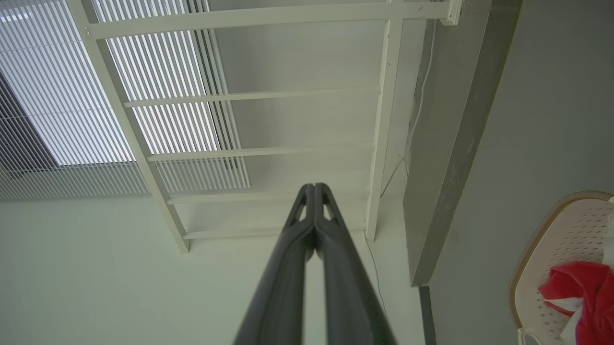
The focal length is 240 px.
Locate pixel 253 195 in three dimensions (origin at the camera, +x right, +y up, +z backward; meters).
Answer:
(-0.228, -0.105, -1.008)

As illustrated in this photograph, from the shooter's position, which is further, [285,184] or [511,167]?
[285,184]

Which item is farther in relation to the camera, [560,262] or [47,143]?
[47,143]

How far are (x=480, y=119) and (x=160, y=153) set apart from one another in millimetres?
1133

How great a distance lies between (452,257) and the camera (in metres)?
0.827

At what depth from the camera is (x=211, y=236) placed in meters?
1.084

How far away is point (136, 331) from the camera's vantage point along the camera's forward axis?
3.210ft

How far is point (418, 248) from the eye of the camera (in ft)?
3.071

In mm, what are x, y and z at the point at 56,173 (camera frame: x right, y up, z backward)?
(-1304, -14, -1161)

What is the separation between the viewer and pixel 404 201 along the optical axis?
1.081 metres

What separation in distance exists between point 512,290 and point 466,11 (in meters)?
0.644

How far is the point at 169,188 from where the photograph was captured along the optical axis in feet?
3.526

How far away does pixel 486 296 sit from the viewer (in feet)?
2.149

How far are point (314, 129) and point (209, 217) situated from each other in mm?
641

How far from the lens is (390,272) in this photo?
1026mm

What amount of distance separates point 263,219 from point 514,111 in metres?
0.958

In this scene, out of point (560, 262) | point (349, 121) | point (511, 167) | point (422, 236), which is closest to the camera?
point (560, 262)

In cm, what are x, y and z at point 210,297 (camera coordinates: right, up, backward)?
(-42.4, -55.8, -101.9)

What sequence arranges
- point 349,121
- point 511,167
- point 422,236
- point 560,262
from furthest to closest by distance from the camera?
point 349,121, point 422,236, point 511,167, point 560,262

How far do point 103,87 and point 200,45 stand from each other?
12.99 inches

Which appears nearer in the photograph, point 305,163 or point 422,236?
point 422,236

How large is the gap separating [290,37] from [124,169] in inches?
40.82

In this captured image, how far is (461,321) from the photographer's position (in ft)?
2.555
